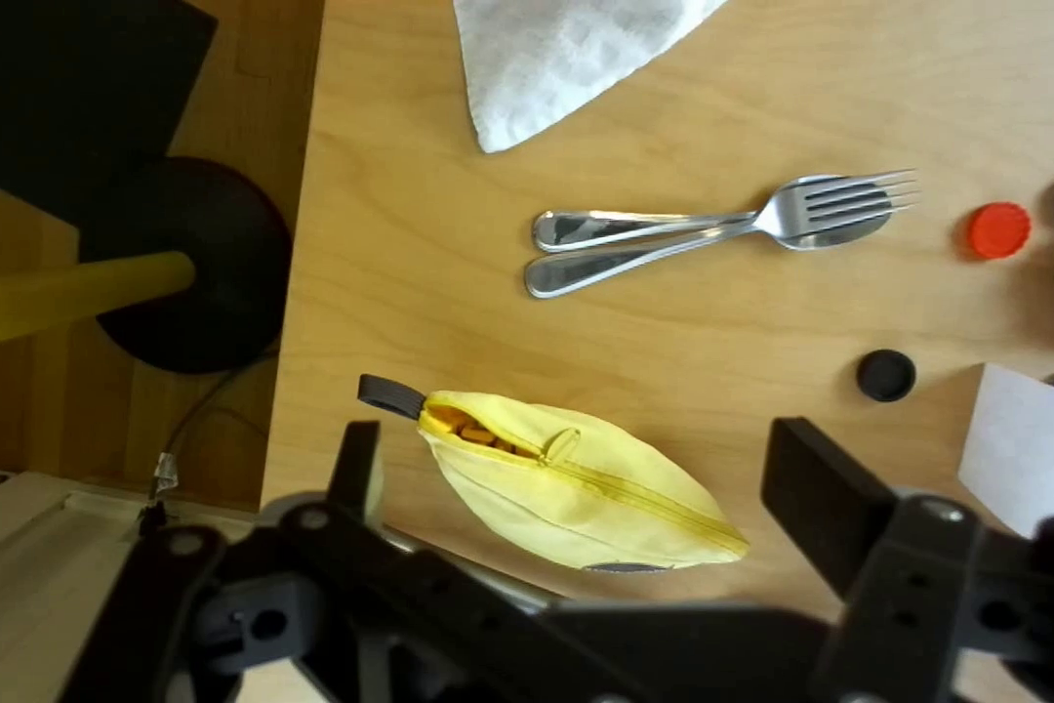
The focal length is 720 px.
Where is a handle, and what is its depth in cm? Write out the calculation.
Pixel: (567, 271)
Edge pixels: (525, 282), (754, 225)
Size in the image = sqrt((754 - 525)^2 + (282 - 225)^2) = 236 px
Actual size ≈ 13.3 cm
Distance from the camera = focal length * actual size / size in the image = 720 * 13.3 / 236 = 40.6 cm
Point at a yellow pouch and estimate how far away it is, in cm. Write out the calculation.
Pixel: (571, 486)
Edge pixels: (426, 440), (746, 546)
Size in the image = sqrt((746 - 426)^2 + (546 - 440)^2) = 337 px
Actual size ≈ 19.2 cm
Distance from the camera = focal length * actual size / size in the image = 720 * 19.2 / 337 = 41.0 cm
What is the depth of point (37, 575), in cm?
110.5
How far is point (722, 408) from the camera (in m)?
0.43
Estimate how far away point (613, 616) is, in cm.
9.6
